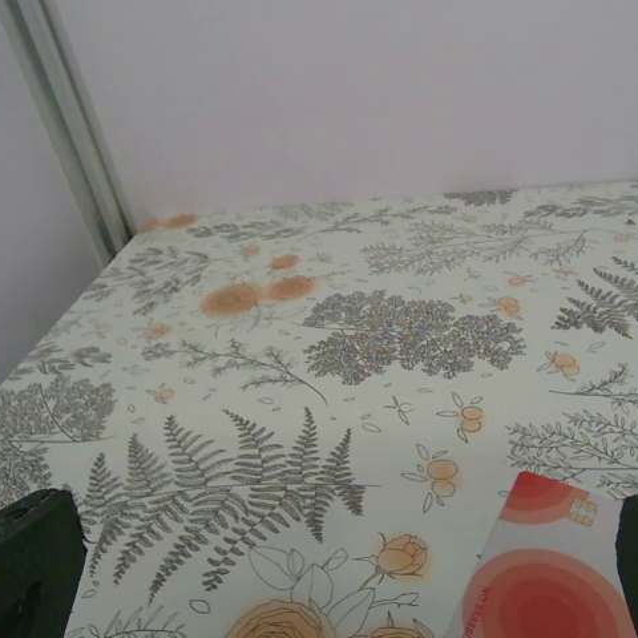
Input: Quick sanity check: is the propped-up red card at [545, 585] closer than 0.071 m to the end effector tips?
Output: no
